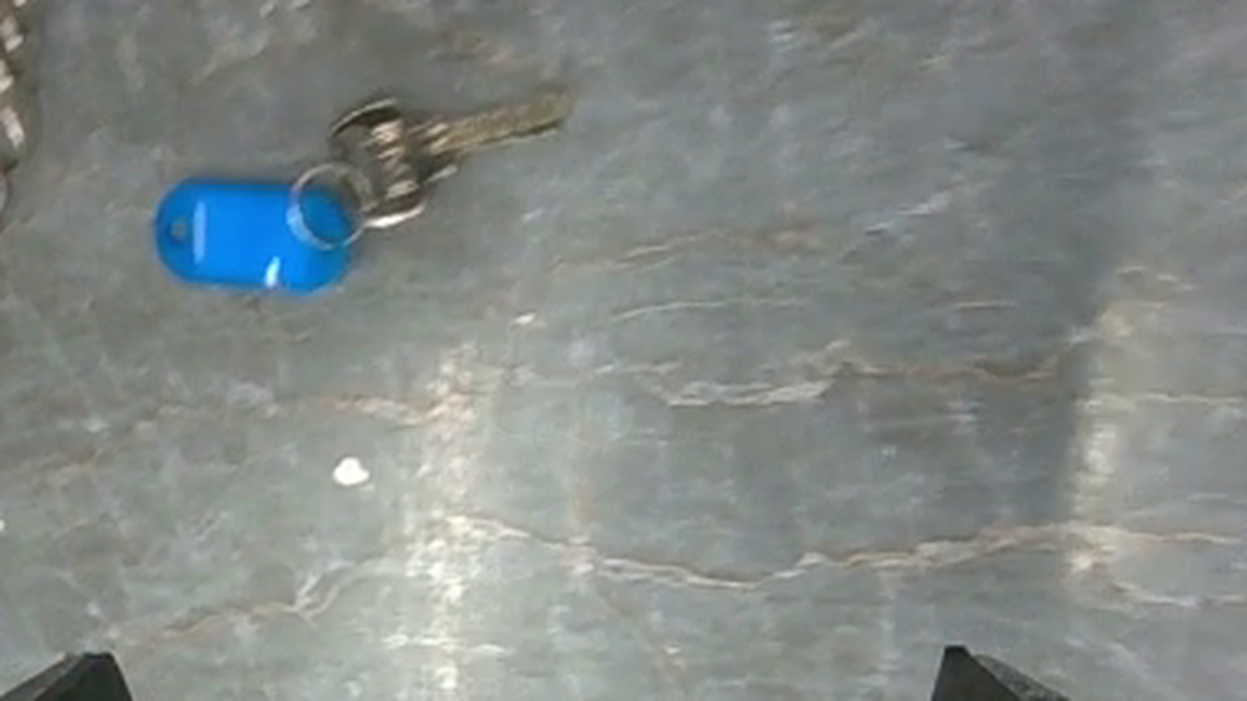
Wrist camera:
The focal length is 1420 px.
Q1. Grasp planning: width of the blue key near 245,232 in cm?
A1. 2.3

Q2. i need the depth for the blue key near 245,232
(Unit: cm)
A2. 30.9

